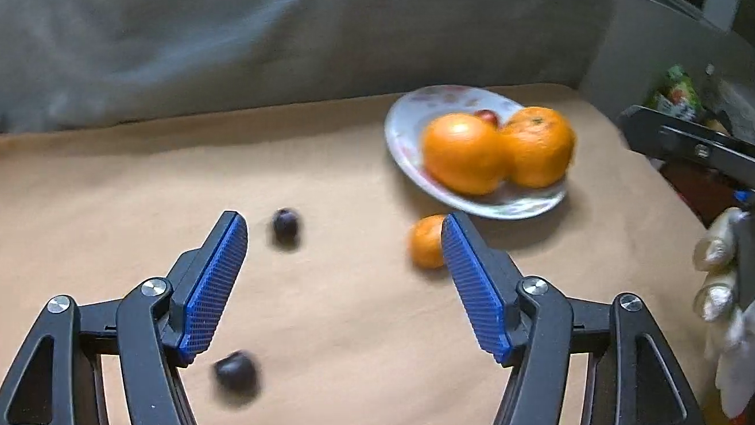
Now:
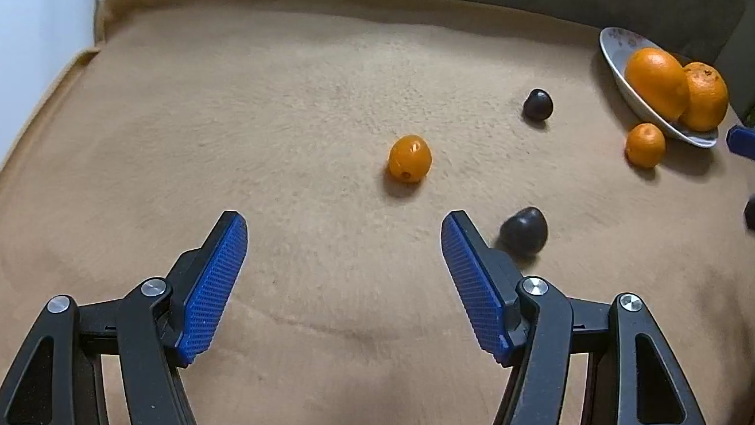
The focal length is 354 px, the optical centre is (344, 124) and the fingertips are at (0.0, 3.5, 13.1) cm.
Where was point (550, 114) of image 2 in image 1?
[300, 233]
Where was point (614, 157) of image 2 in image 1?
[392, 264]
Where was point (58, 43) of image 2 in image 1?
out of view
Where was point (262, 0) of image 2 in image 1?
[58, 147]
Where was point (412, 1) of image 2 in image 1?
[181, 123]
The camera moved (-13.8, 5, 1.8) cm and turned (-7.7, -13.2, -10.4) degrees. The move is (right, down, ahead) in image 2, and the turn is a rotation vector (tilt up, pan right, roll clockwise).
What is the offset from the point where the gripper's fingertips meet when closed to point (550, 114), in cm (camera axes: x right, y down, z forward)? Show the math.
In image 1: (300, 233)
Lens distortion: too large to triangulate
Depth by eye ≈ 23.1 cm
Right of the camera ≈ 15.3 cm
Down from the camera ≈ -0.7 cm
From the fingertips = (right, down, depth) - fingertips = (15.3, -0.7, 23.1) - (0.0, 3.5, 13.1) = (15.3, -4.2, 10.0) cm
If I closed now, would that point be between the fingertips? no
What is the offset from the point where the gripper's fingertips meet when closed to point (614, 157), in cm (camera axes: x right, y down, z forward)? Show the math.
In image 1: (392, 264)
Lens distortion: too large to triangulate
Depth by eye ≈ 21.6 cm
Right of the camera ≈ 21.0 cm
Down from the camera ≈ 2.6 cm
From the fingertips = (right, down, depth) - fingertips = (21.0, 2.6, 21.6) - (0.0, 3.5, 13.1) = (21.0, -0.9, 8.5) cm
If I closed now, would that point be between the fingertips? no
